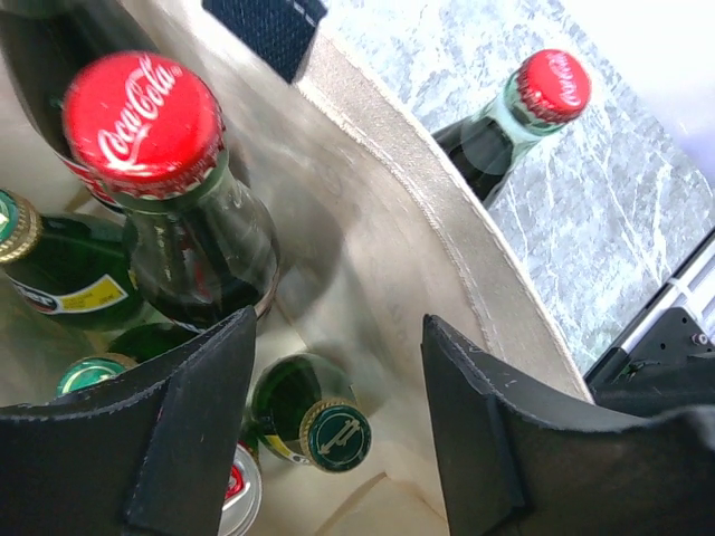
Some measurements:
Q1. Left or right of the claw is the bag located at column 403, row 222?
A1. right

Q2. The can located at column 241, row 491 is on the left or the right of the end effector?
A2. left

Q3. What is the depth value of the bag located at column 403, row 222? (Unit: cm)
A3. 14.7

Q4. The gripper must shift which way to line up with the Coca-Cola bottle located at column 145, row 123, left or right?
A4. left

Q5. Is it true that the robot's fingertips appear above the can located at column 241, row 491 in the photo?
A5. yes

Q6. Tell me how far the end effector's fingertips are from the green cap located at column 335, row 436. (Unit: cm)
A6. 4.9

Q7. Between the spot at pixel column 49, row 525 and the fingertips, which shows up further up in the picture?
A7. the fingertips

